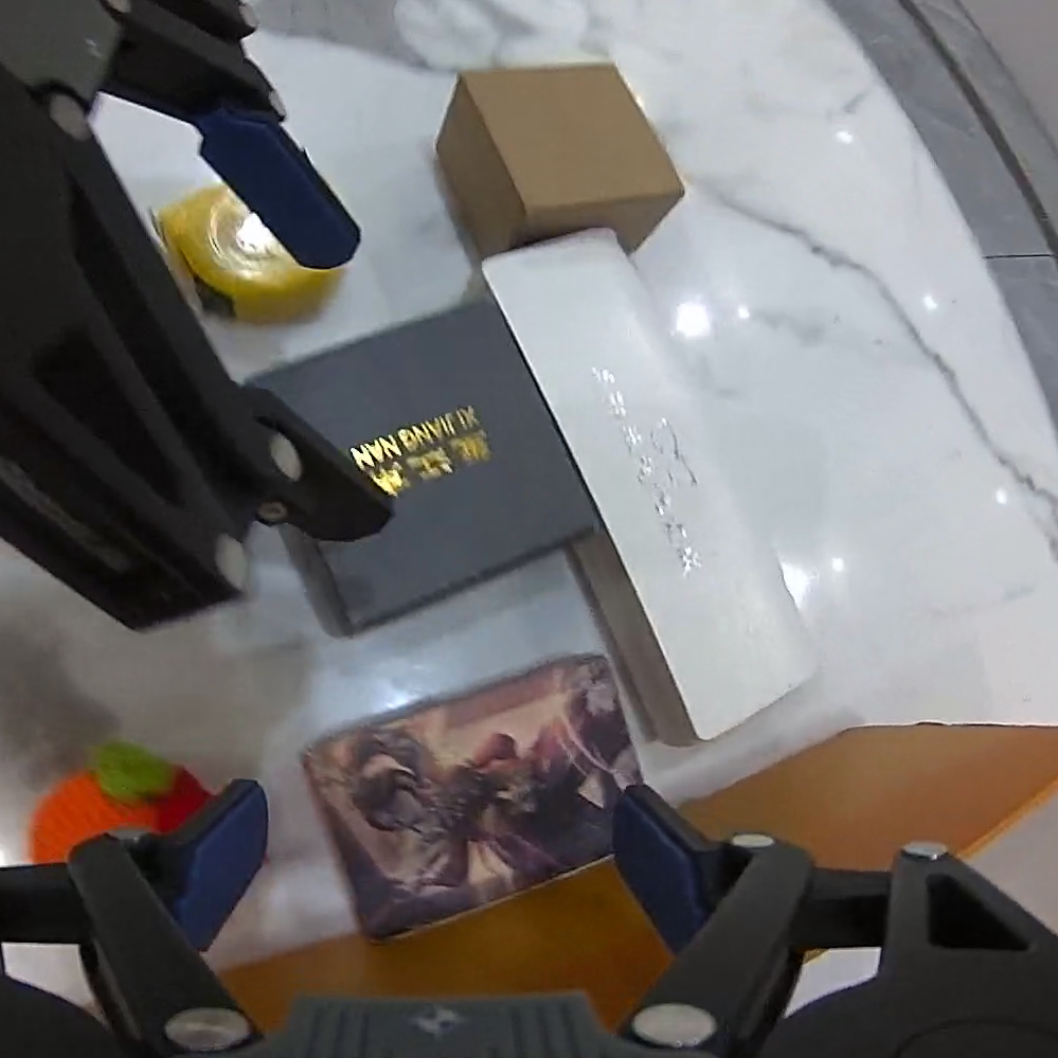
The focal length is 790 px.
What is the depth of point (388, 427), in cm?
21.1
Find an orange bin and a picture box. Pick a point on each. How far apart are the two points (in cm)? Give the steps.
Orange bin: pixel (987, 799), depth ≈ 13.5 cm
Picture box: pixel (479, 788), depth ≈ 21.3 cm
Difference across the image ≈ 10.5 cm
Depth difference = 21.3 - 13.5 = 7.8 cm
Straight-line distance = √(difference across the image² + depth difference²) = √(10.5² + 7.8²) = 13.1 cm
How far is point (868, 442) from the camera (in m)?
0.27
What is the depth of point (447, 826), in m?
0.21
